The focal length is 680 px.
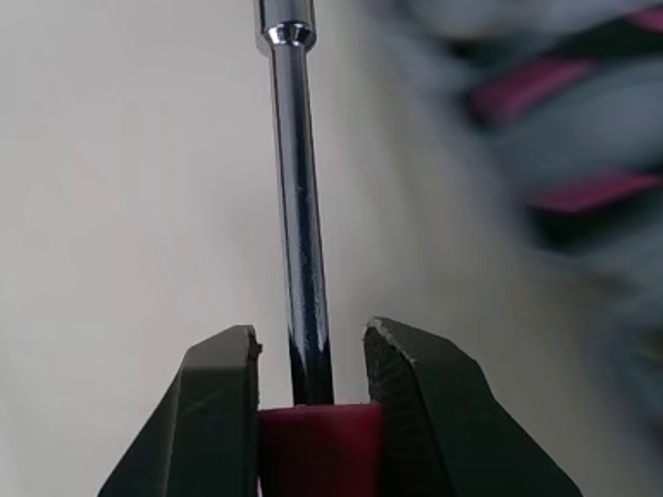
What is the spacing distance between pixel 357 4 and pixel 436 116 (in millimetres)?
43

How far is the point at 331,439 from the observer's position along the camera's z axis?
0.08 metres

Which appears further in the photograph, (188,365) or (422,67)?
(422,67)

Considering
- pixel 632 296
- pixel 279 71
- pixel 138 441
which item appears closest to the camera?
pixel 138 441

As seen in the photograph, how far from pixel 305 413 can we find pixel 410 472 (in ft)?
0.05

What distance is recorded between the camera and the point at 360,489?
3.16 inches

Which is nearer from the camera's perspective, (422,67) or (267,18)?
(267,18)

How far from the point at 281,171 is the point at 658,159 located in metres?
0.14

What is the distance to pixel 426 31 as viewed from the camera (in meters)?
0.21

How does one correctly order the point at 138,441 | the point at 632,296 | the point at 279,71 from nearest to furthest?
the point at 138,441, the point at 279,71, the point at 632,296

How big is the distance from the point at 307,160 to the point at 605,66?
14.0 cm

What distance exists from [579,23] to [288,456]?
0.18m

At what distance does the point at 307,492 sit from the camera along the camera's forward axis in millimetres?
79

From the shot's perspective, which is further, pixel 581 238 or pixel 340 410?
pixel 581 238

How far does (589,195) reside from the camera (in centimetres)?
19.3

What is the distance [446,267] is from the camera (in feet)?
0.62

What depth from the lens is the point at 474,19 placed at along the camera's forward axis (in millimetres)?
212

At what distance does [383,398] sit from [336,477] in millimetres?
13

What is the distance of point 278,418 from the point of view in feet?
0.27

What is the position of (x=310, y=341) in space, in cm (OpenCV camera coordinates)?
(-0.3, 1.3, 9.5)

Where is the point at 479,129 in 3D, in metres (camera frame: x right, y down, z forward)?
(0.041, -0.033, 0.199)

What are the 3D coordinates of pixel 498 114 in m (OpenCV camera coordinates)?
(0.046, -0.037, 0.201)

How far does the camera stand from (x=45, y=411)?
0.575 feet
